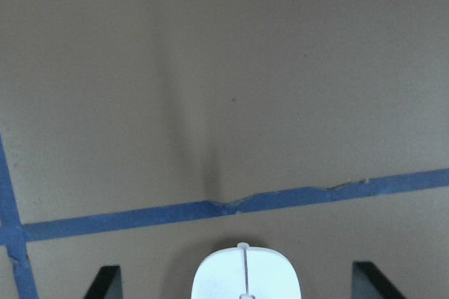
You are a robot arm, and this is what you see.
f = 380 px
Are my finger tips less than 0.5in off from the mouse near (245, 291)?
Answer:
nope
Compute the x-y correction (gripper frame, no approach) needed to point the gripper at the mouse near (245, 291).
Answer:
0.3in right, 0.9in down
